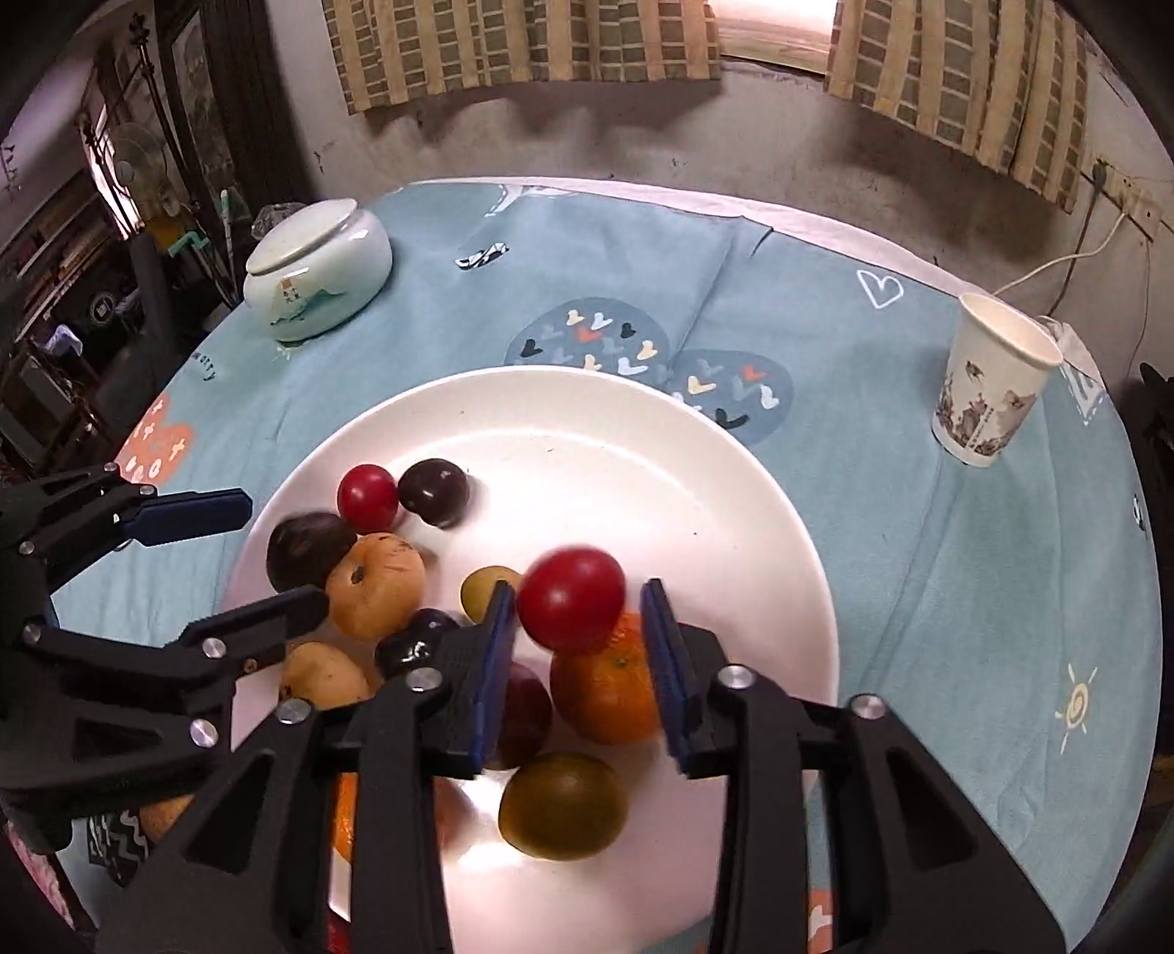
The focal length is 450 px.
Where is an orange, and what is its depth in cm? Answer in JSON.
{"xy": [605, 697], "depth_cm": 12.2}
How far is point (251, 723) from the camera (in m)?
0.134
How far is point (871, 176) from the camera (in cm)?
54.8
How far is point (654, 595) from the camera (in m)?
0.108
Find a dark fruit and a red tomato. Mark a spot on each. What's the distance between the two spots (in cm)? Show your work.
Dark fruit: at (307, 544), depth ≈ 15.4 cm
Red tomato: at (572, 594), depth ≈ 11.2 cm
Offset in the image plane ≈ 10.6 cm
Depth offset = 15.4 - 11.2 = 4.2 cm
Straight-line distance = √(offset in the image plane² + depth offset²) = √(10.6² + 4.2²) = 11.4 cm
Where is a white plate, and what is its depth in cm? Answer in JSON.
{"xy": [569, 455], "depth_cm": 20.8}
